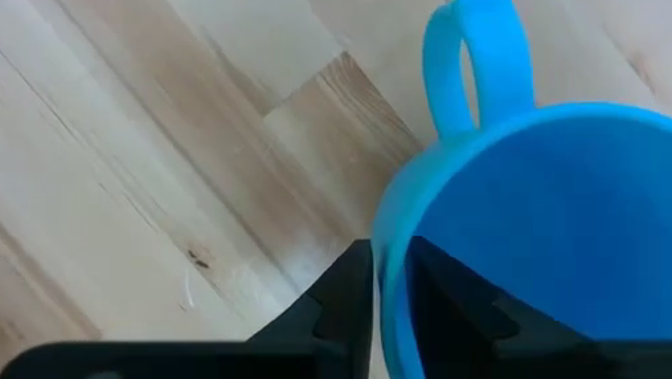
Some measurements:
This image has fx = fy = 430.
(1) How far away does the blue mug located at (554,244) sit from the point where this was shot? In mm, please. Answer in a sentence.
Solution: Measured from the camera, the blue mug located at (554,244) is 152 mm away.
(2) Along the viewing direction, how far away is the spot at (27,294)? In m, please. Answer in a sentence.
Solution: From the viewpoint of this photo, the spot at (27,294) is 0.181 m away.
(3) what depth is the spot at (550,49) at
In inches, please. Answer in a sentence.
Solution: The camera is separated from the spot at (550,49) by 6.6 in.
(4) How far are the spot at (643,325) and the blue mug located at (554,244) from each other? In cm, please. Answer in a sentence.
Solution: Going straight from the spot at (643,325) to the blue mug located at (554,244) covers 3.6 cm.
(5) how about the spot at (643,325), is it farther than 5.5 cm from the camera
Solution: Yes
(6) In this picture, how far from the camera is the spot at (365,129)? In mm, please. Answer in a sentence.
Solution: Relative to the camera, the spot at (365,129) sits at a depth of 172 mm.
